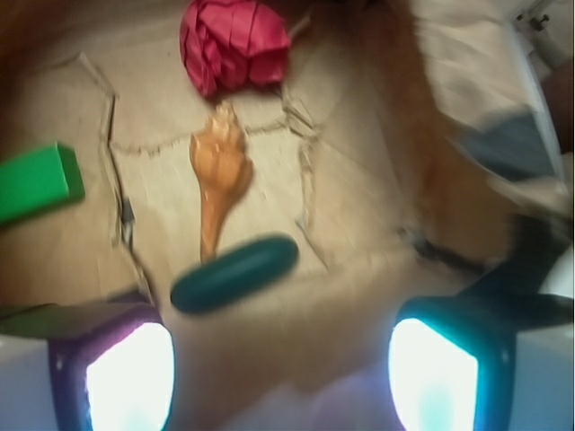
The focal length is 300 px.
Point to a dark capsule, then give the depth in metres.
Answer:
(235, 274), 0.148 metres

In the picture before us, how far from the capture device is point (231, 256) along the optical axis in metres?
0.153

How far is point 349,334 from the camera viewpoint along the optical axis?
0.170 meters

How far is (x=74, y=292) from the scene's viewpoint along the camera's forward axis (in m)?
0.164

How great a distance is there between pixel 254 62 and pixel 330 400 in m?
0.191

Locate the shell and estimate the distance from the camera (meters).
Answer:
(218,175), 0.150 meters

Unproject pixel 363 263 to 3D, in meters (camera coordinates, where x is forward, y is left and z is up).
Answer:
(0.172, -0.052, -0.025)

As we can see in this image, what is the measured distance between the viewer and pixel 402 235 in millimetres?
172

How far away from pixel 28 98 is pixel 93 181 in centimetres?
6.9

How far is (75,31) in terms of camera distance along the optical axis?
0.539ft

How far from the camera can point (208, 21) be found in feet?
0.423

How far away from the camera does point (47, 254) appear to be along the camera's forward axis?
163 mm

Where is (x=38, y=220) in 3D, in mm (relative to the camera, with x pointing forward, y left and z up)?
(163, 136, 0)

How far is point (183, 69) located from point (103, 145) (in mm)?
65

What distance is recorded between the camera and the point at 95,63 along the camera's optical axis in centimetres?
16.8

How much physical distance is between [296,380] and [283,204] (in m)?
0.102
